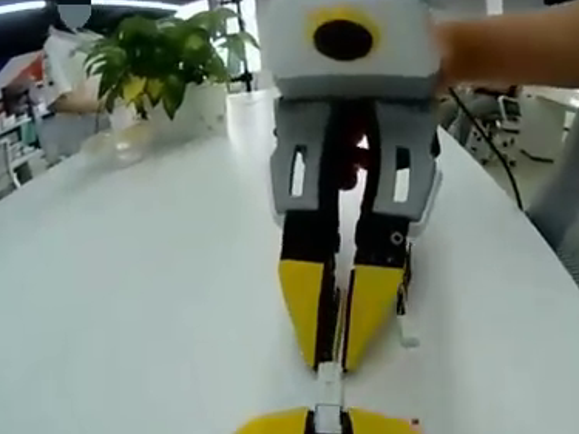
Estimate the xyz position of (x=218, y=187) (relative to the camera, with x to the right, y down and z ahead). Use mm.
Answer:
(-85, -36, 385)

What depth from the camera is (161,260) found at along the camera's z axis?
0.830 feet

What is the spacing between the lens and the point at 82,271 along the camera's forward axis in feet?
0.84

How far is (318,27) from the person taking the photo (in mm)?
115

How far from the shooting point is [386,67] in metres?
0.13

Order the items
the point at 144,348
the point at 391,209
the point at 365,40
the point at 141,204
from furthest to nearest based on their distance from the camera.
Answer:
the point at 141,204
the point at 144,348
the point at 391,209
the point at 365,40

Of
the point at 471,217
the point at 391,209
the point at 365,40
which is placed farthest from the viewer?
the point at 471,217

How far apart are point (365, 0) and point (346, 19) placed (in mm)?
11

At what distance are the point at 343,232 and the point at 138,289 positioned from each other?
6.48 inches

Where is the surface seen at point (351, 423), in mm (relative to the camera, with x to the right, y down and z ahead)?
(18, 65, 87)

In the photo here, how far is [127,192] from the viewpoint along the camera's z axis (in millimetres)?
441

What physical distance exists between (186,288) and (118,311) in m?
0.05

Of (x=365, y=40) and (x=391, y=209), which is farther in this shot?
(x=391, y=209)

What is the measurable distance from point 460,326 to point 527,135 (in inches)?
152.33

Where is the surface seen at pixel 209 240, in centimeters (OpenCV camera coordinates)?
(-6.8, 1.8, 27.1)

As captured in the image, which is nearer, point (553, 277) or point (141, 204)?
point (553, 277)

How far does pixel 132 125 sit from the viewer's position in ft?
2.07

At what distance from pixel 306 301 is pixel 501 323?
111 mm

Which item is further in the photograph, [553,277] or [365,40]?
[553,277]

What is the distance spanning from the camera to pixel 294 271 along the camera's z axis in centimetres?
14.4

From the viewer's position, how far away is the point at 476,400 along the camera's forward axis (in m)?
0.11

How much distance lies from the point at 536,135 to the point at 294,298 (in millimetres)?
3935

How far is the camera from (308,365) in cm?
14.6
